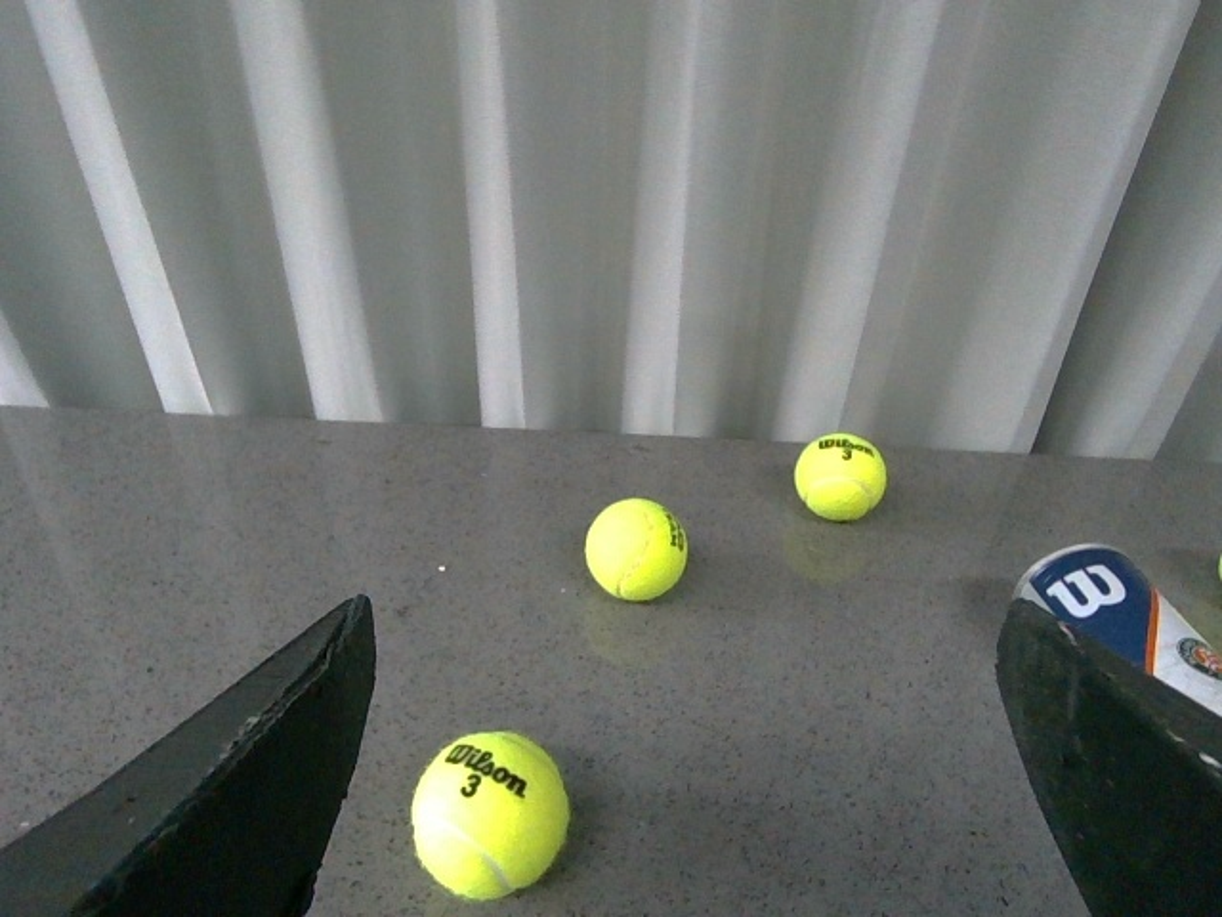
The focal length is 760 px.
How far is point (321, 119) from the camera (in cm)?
56.5
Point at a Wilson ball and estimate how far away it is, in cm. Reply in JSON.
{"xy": [489, 803], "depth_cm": 31.3}
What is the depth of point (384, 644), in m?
0.464
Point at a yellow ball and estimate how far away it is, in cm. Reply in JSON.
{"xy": [634, 539], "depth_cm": 48.2}
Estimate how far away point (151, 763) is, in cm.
6.8
